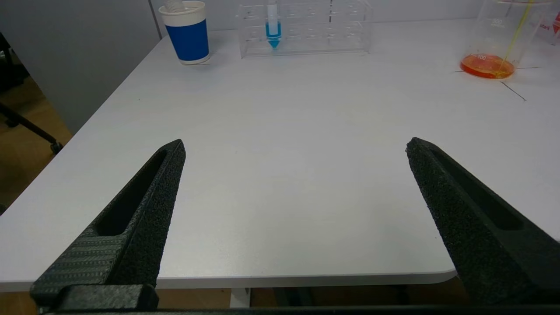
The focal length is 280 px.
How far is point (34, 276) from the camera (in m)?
0.226
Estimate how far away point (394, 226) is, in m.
0.241
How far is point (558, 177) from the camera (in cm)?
27.2
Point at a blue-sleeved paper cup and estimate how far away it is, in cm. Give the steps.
Location: (185, 23)
Opposite edges: (169, 34), (206, 30)
Span in pixels = √((206 - 169)² + (34 - 30)²) = 37 px
Physical span ≈ 6.4 cm
Depth = focal length · physical span / span in pixels = 280 · 6.4 / 37 = 48.4 cm
